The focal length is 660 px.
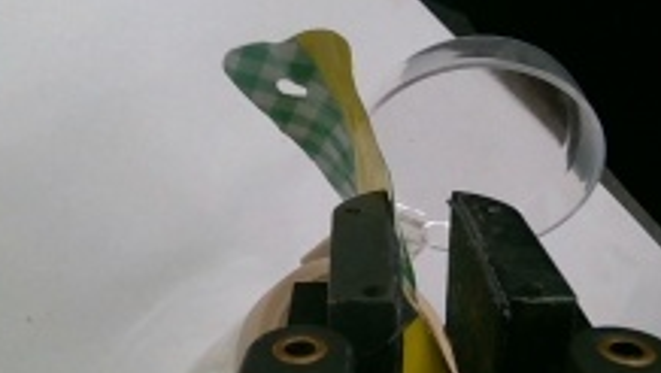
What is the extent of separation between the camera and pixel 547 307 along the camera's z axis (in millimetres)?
77

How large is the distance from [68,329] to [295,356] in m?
0.226

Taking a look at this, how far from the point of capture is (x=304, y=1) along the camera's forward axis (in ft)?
1.427

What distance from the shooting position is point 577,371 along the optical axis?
0.070m

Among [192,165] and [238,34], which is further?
[238,34]

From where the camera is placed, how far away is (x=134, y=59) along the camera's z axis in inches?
13.90

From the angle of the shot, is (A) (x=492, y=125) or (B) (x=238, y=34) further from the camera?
(B) (x=238, y=34)

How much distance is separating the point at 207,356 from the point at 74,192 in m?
0.095

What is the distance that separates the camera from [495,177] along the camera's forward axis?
225 millimetres

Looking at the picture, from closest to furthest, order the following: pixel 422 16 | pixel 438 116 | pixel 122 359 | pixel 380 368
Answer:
1. pixel 380 368
2. pixel 438 116
3. pixel 122 359
4. pixel 422 16

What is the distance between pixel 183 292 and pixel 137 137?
8.3 cm

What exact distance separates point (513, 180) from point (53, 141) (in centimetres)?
21.0

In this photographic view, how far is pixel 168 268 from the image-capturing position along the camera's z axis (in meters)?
0.303

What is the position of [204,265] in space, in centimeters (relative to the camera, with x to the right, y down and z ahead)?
(-5.9, 3.8, 31.3)

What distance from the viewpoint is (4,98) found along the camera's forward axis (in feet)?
1.016

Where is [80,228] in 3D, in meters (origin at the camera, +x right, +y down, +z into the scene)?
(-0.110, 0.019, 0.294)

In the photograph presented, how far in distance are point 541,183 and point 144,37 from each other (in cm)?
23.5

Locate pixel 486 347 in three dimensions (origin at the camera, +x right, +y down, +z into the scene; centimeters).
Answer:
(2.0, 2.1, 8.3)

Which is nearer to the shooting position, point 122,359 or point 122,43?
point 122,359

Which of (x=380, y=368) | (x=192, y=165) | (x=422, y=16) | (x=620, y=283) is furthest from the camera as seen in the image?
(x=422, y=16)

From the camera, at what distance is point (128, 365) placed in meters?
0.274

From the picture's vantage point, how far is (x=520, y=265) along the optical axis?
8.6 centimetres

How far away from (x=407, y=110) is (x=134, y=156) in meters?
0.163
